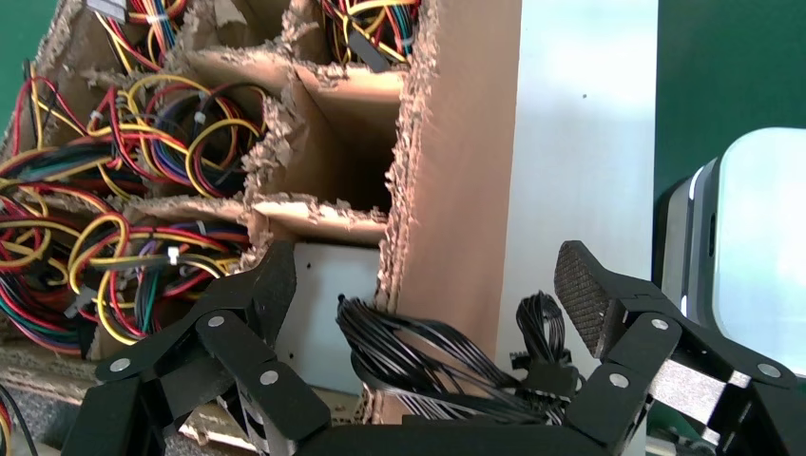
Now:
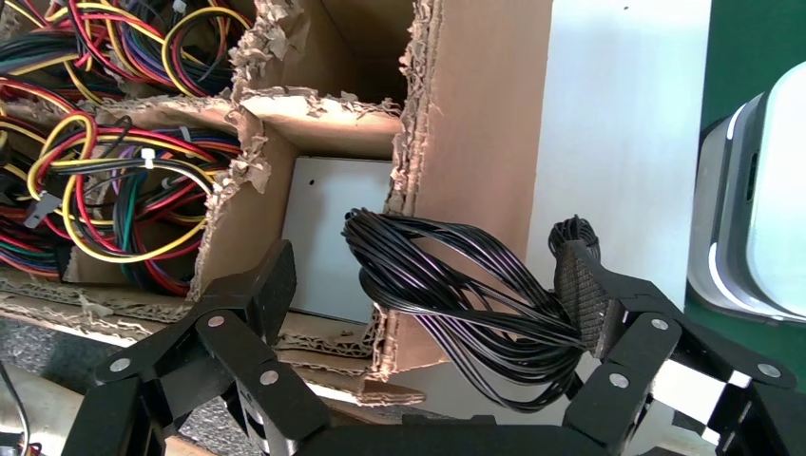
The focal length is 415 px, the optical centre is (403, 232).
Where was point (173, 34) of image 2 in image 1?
[195, 146]
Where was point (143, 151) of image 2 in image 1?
[169, 250]
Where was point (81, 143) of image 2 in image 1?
[115, 242]
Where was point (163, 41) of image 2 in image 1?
[187, 152]
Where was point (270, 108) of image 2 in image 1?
[276, 209]
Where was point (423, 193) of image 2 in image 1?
[404, 291]
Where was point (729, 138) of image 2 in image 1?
[691, 198]
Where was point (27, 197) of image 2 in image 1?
[58, 283]
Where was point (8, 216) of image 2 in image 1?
[40, 300]
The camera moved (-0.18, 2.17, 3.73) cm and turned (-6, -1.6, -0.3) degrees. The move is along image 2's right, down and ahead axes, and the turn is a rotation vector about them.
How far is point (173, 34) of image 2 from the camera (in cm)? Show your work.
Match in image 1: (195, 146)
Lens distortion: small
Corrected for the turn = (195, 146) rotated by (6, 1.6, 0.3) degrees = (204, 100)
Disparity in y = 100 - 34 = 66 px
Pixels from centre = 100 - 232 = -132 px
Depth = (focal length * move down - pixels from centre * move ahead) / disparity = (415 * 2.17 - (-132) * 3.73) / 66 = (900.55 - (-492.36)) / 66 = 1392.91 / 66 = 21.1 cm
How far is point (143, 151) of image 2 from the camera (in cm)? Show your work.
Match in image 1: (169, 250)
Lens distortion: small
Corrected for the turn = (169, 250) rotated by (6, 1.6, 0.3) degrees = (184, 205)
Disparity in y = 205 - 151 = 54 px
Pixels from centre = 205 - 232 = -27 px
Depth = (focal length * move down - pixels from centre * move ahead) / disparity = (415 * 2.17 - (-27) * 3.73) / 54 = (900.55 - (-100.71)) / 54 = 1001.26 / 54 = 18.5 cm
